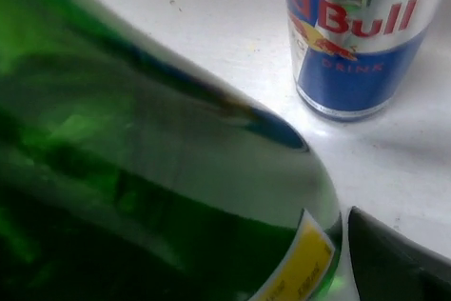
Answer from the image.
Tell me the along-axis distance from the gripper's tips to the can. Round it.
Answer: approx. 2 centimetres
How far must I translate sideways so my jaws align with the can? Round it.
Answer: right: 3 centimetres
